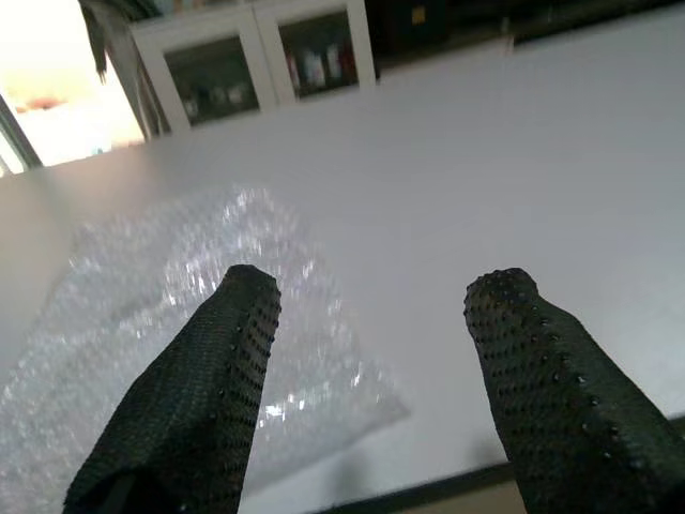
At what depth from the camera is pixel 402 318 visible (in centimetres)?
22.0

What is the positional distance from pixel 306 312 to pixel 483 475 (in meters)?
0.12

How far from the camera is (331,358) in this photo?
0.21 meters

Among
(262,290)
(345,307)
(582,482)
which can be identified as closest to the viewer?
(582,482)

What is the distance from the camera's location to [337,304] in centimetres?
23.9

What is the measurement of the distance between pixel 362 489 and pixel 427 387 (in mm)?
50

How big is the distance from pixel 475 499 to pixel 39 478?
0.17 metres

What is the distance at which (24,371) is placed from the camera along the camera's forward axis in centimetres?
24.2

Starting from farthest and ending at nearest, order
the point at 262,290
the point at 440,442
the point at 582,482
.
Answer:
the point at 440,442
the point at 262,290
the point at 582,482

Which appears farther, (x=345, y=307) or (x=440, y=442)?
(x=345, y=307)

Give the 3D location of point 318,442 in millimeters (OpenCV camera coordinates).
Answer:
(-9, 76, 172)

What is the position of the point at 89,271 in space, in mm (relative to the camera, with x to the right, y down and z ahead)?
(-193, 15, 331)

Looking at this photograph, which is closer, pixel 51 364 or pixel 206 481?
pixel 206 481

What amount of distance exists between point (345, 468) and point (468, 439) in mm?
47

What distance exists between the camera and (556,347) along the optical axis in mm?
67

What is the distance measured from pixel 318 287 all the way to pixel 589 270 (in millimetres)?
146

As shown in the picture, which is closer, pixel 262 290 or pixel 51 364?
pixel 262 290

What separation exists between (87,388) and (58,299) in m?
0.12

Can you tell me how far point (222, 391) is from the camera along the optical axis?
6.4cm

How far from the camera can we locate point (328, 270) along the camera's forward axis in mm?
270

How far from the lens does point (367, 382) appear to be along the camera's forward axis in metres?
0.19

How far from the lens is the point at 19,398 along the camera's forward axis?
0.22 m

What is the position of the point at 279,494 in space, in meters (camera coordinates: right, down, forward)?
(-0.023, 0.089, 0.159)
